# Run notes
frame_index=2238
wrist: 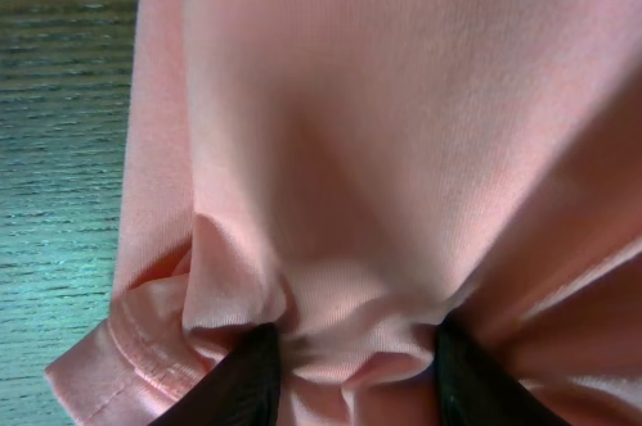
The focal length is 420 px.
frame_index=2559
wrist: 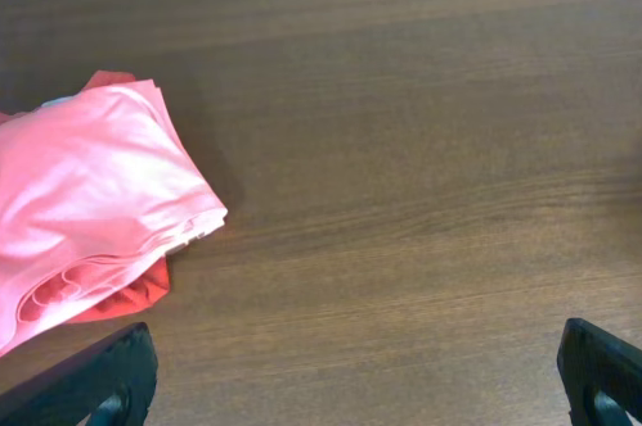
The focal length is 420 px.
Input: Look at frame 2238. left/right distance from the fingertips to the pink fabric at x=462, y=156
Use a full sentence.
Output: In the left-right direction, the pink fabric at x=462, y=156 is displaced from the claw by 1.9 centimeters right.
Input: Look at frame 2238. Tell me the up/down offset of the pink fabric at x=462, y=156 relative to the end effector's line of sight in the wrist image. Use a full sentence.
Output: To line the gripper up with the pink fabric at x=462, y=156 in its own frame, it must move 4.6 centimeters up.
